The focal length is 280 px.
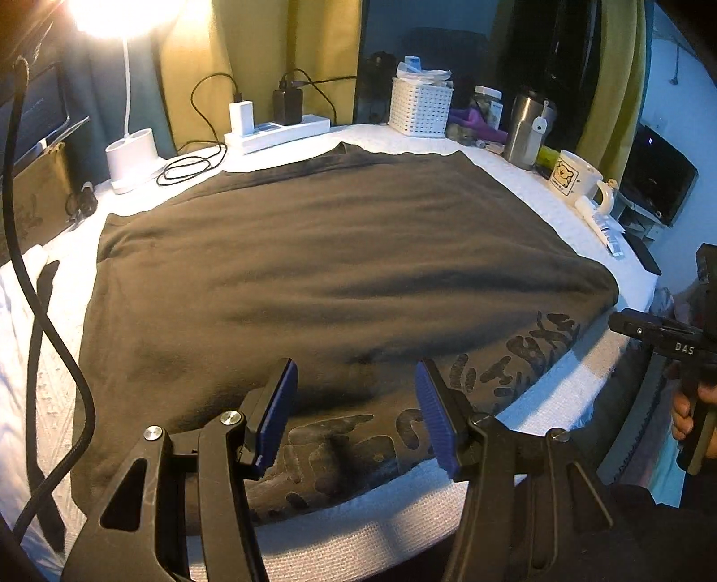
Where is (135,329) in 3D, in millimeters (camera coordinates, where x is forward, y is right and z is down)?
(145, -152, 22)

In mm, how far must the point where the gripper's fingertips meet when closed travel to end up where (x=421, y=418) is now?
48

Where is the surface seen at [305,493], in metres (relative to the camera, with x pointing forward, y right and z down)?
(0.103, -0.023, 0.091)

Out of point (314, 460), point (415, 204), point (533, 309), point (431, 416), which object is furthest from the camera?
point (415, 204)

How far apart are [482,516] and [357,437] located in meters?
0.093

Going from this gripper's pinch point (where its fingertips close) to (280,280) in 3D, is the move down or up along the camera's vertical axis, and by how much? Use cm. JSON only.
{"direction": "up", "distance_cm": 4.7}

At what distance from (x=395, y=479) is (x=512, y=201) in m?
0.352

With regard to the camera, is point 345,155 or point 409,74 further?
point 409,74

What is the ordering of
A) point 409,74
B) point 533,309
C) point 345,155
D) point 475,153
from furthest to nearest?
point 475,153, point 409,74, point 345,155, point 533,309

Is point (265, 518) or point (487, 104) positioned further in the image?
point (487, 104)

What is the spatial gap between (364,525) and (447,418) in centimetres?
8.8

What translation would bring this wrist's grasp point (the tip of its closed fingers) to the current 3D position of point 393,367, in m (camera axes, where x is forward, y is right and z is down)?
(0.025, 0.021, 0.006)

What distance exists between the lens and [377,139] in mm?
434

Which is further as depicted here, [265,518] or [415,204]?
[415,204]

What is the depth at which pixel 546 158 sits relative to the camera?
43.8cm

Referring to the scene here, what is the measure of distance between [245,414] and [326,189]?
266mm

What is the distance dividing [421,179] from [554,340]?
242mm

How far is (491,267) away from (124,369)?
29.0 centimetres

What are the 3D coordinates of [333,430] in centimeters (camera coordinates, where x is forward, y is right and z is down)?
(13.0, -1.2, 6.8)

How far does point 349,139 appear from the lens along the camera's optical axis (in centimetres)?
42.6

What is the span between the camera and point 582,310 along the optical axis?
0.654 ft

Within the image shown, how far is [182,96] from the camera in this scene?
0.956 feet

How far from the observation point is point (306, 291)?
0.632ft

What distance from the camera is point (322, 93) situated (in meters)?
0.404

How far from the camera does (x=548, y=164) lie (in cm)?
43.8

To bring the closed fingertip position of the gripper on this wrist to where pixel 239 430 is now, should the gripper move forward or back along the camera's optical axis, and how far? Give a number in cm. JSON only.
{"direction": "back", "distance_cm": 5.9}

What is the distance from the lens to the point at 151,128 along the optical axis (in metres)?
0.304
